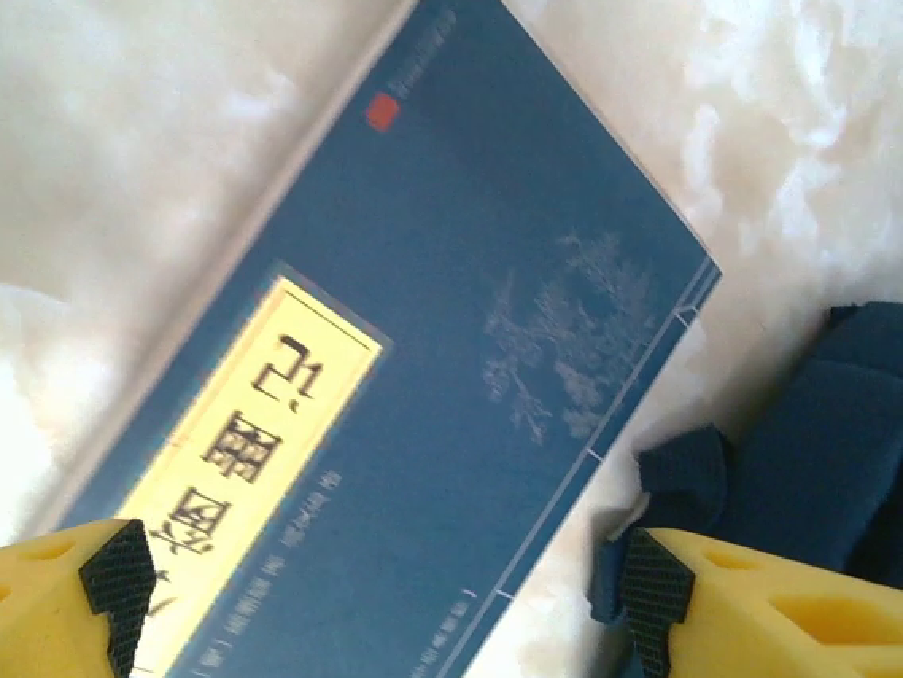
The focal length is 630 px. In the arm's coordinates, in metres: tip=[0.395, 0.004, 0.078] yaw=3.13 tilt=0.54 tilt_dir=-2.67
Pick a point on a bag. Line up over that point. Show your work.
Bag: pixel (824, 468)
Going straight down, the gripper lands at: (279, 437)
Offset right in the image ≈ 0.153 m
Offset up in the image ≈ -0.024 m
Image right, in the arm's axes = (cos(yaw), sin(yaw)) = (cos(3.13), sin(3.13)) = (-1.000, 0.012)
Image up, in the arm's axes = (-sin(yaw), cos(yaw)) = (-0.012, -1.000)
Move = offset right * image right + offset up * image up = 0.153 * (-1.000, 0.012) + (-0.024) * (-0.012, -1.000) = (-0.153, 0.026) m
New position = tip + move = (0.395, 0.004) + (-0.153, 0.026) = (0.242, 0.030) m
Distance to move = sqrt((-0.153)^2 + 0.026^2) = 0.155 m
Lined up to begin with (within 0.02 m)? 0.155 >= 0.02, so no
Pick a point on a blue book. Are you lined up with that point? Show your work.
Blue book: pixel (426, 373)
Going straight down, the gripper lands at: (279, 437)
Offset right in the image ≈ 0.037 m
Offset up in the image ≈ 0.010 m
Image right, in the arm's axes = (cos(yaw), sin(yaw)) = (cos(3.13), sin(3.13)) = (-1.000, 0.012)
Image up, in the arm's axes = (-sin(yaw), cos(yaw)) = (-0.012, -1.000)
Move = offset right * image right + offset up * image up = 0.037 * (-1.000, 0.012) + 0.010 * (-0.012, -1.000) = (-0.037, -0.010) m
New position = tip + move = (0.395, 0.004) + (-0.037, -0.010) = (0.358, -0.006) m
Distance to move = sqrt((-0.037)^2 + (-0.010)^2) = 0.038 m
Lined up (within 0.02 m)? 0.038 >= 0.02, so no
